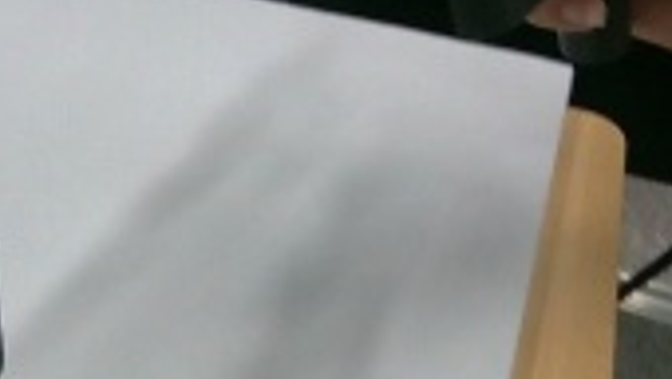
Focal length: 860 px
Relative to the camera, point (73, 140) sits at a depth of 15.9 inches.
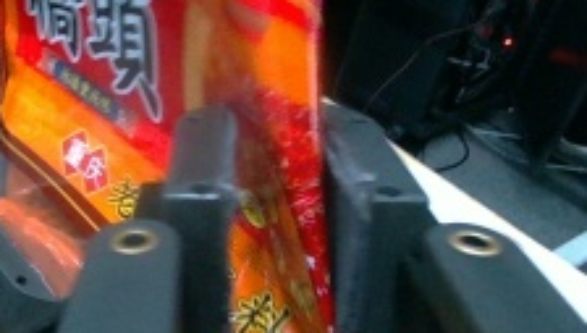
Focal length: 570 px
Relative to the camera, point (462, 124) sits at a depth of 85.4 inches.
